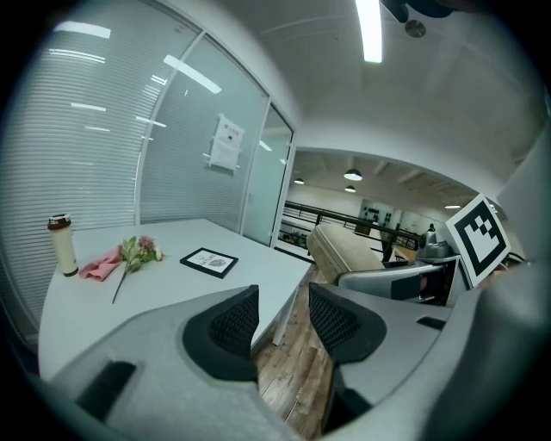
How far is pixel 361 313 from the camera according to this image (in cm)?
4.7

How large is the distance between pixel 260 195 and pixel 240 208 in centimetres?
42.5

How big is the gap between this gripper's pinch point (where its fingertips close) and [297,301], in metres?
1.465

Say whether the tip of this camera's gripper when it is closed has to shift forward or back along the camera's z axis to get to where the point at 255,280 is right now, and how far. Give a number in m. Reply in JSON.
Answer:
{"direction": "forward", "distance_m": 0.351}

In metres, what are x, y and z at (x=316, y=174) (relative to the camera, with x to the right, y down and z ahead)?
(1.563, -1.939, 5.128)

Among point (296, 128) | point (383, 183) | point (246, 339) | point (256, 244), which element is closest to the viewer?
point (246, 339)

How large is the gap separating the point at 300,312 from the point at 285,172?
2117 mm

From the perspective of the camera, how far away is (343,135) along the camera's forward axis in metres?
1.892

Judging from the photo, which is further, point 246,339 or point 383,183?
point 383,183

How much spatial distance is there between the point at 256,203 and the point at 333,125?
1995 mm

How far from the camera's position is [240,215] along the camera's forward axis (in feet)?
5.085

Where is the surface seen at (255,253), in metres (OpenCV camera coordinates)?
(-0.125, 0.175, 0.676)

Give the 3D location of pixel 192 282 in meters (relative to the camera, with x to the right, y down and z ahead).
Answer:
(-0.285, 0.205, 0.360)

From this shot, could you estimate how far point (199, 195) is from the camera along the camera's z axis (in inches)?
39.84

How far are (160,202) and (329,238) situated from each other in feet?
3.591

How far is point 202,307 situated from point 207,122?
1.289 m

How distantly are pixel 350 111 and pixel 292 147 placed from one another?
133.5 cm

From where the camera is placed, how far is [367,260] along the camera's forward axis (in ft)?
0.425

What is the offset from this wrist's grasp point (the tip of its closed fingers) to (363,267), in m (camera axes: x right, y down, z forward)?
(0.084, -0.003, 0.013)

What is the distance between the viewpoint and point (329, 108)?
6.432ft

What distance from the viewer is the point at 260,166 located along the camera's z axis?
5.432 ft

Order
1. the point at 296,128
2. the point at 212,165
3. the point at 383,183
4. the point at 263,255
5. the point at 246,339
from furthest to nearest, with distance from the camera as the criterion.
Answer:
1. the point at 383,183
2. the point at 296,128
3. the point at 212,165
4. the point at 263,255
5. the point at 246,339

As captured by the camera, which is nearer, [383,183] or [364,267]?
[364,267]

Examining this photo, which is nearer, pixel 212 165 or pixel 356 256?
pixel 356 256

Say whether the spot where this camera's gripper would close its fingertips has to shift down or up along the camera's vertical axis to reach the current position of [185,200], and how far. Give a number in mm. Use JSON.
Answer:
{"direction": "up", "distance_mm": 220}

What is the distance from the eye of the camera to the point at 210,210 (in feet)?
3.791

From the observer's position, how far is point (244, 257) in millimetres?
611
